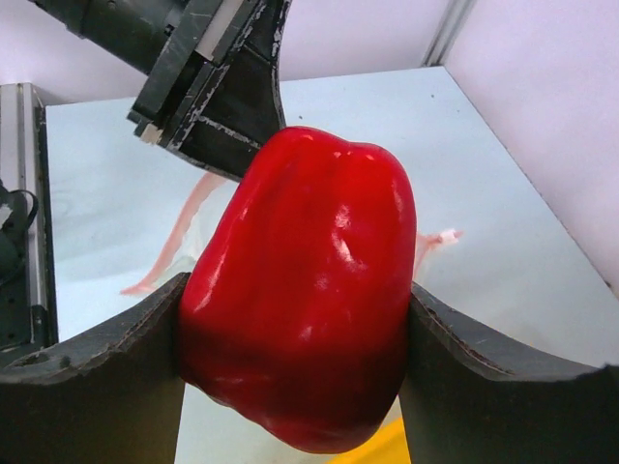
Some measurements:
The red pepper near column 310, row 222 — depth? About 4.5 in from the camera.
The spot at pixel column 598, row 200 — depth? About 23.9 in from the camera.
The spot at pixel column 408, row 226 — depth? About 4.6 in from the camera.
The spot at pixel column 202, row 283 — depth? About 4.4 in from the camera.
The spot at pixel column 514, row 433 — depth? About 2.5 in from the camera.
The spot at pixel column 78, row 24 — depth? About 7.1 in from the camera.
